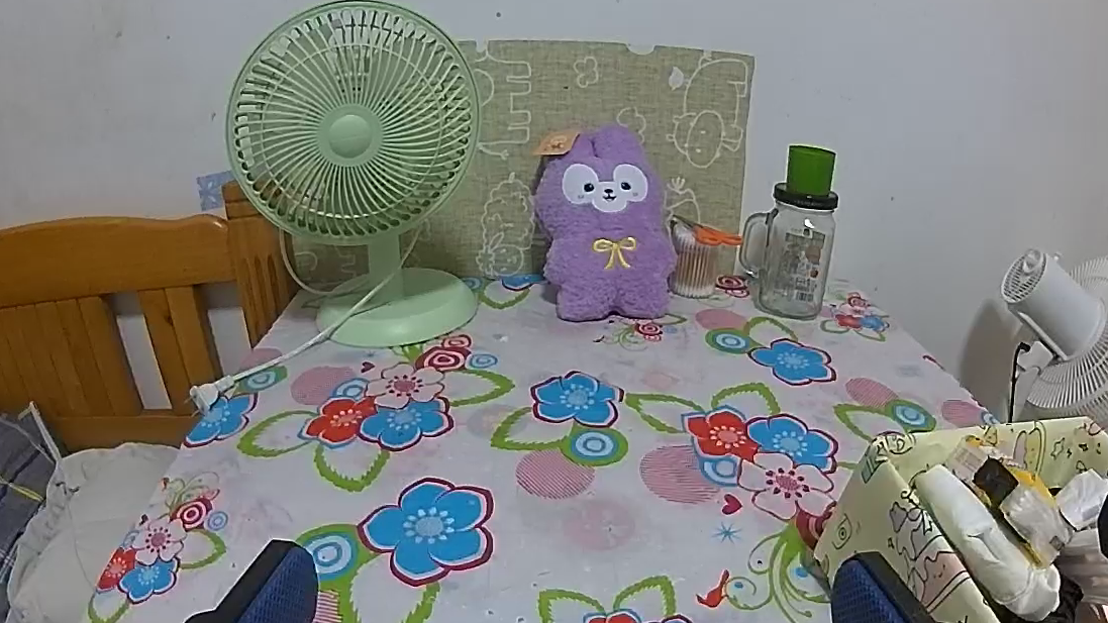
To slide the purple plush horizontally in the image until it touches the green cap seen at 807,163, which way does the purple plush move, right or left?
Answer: right
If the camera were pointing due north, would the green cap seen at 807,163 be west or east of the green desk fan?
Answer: east
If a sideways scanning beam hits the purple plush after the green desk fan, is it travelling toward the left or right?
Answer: right
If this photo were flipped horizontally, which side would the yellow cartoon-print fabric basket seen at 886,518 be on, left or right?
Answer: left
